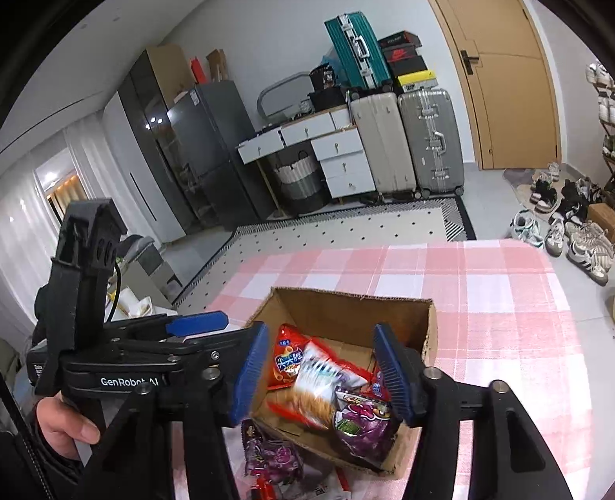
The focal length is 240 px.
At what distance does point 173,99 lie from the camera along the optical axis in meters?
2.440

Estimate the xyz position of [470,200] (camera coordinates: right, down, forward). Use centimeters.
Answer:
(130.1, -42.6, 159.1)

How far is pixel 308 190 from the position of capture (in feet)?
7.888

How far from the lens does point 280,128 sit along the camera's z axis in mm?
2164

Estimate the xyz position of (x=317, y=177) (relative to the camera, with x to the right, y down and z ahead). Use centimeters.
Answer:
(9.8, -75.7, 242.7)

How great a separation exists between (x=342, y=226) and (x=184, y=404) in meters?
1.967

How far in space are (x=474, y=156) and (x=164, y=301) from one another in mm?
3188

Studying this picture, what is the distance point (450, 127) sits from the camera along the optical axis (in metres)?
1.430

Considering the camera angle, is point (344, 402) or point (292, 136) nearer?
point (344, 402)

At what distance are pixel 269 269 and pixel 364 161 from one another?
1.698 metres

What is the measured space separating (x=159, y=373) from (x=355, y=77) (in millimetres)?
2205

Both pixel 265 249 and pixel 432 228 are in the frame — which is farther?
pixel 265 249

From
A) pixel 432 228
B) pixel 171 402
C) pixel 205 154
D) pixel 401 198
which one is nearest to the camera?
pixel 171 402

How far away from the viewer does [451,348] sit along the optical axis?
273mm

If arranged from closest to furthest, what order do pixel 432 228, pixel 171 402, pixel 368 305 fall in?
pixel 171 402
pixel 368 305
pixel 432 228

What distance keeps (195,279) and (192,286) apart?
5.23 inches

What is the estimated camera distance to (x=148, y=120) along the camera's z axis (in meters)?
2.762

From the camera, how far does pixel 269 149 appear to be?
2342mm

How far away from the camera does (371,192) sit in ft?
7.093

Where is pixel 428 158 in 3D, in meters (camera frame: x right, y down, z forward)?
(0.951, -0.751, 1.660)

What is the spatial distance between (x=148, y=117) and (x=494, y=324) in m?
4.319

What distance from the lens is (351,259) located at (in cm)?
53.8

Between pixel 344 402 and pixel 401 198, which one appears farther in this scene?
pixel 401 198
